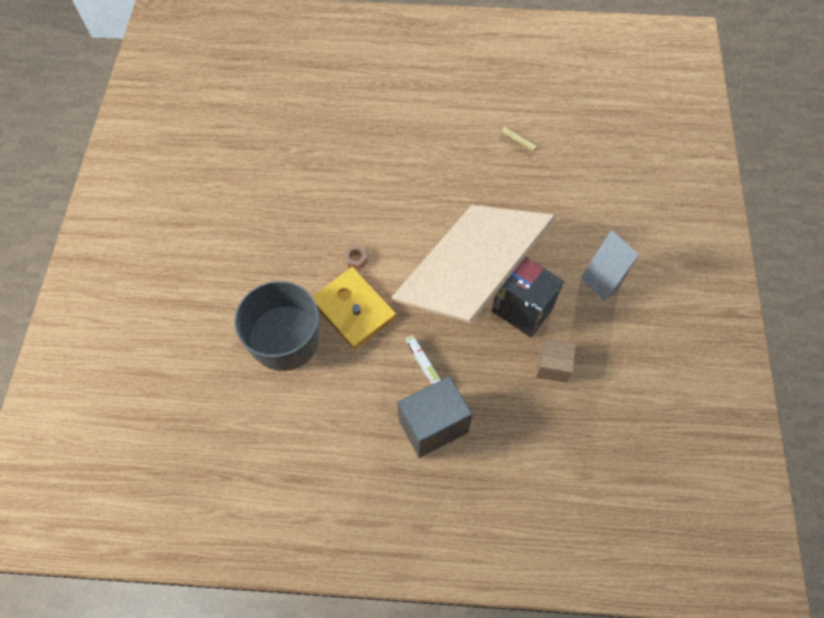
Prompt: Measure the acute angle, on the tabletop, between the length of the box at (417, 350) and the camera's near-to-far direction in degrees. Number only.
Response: 29

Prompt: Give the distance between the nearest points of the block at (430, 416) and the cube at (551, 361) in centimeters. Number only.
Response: 10

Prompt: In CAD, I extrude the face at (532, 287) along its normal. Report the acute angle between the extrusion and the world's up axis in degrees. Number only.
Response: 0

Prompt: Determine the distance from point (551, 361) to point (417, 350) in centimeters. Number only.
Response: 15

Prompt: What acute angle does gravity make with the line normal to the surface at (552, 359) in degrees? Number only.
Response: 0

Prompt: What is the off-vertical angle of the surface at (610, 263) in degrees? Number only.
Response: 16

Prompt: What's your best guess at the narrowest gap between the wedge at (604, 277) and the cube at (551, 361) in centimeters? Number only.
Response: 8

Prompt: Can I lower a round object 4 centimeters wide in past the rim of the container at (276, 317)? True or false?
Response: True

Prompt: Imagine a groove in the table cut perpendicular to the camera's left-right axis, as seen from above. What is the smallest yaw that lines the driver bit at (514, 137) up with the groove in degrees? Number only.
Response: 50

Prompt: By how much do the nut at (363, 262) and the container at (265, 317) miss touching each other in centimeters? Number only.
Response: 8

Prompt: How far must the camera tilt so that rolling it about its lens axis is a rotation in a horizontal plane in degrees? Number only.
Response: 26

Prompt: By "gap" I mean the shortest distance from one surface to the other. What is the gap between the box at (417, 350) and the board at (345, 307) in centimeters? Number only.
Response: 3

